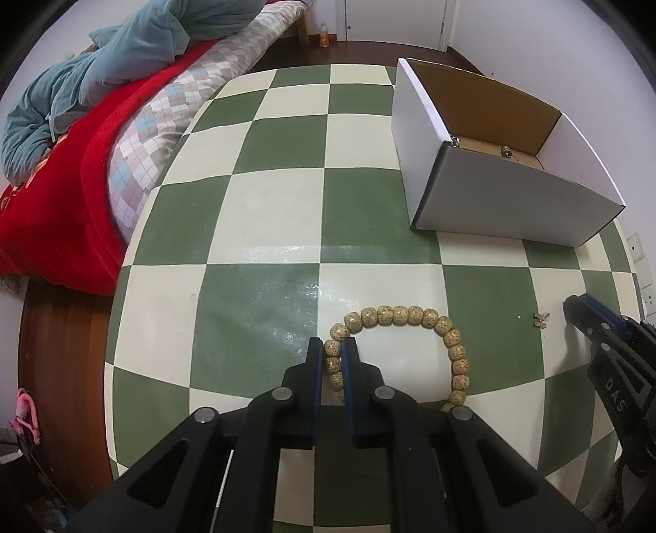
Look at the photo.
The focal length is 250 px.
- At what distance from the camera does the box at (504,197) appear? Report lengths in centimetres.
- around 11.1 centimetres
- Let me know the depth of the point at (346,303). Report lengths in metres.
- around 0.139 metres
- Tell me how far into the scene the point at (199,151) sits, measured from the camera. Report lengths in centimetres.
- around 19.7 centimetres
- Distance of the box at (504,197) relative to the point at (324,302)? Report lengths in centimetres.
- around 12.0 centimetres
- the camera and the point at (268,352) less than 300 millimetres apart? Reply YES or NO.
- YES
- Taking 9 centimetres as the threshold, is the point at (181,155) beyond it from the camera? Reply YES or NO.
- YES
